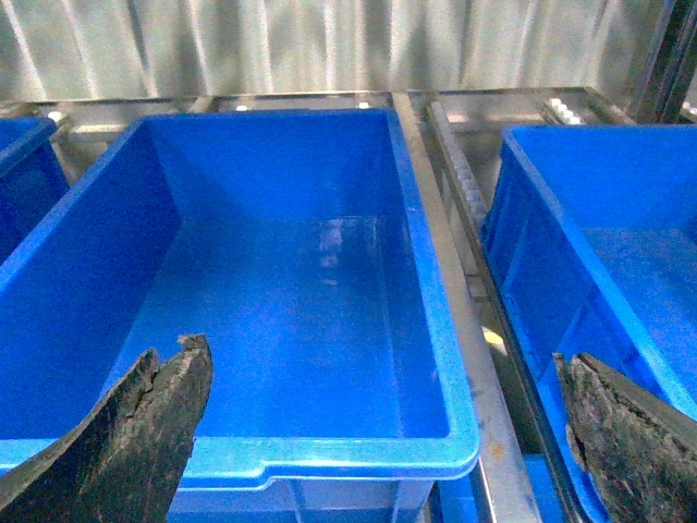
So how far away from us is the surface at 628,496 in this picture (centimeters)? 8.0 cm.
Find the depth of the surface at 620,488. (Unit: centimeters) 8.1 cm.
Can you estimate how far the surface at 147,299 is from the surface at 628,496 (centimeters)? 58.6 cm.
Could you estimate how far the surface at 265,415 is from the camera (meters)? 0.441 m.
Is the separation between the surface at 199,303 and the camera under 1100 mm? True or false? True.
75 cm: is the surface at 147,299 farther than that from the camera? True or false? False.
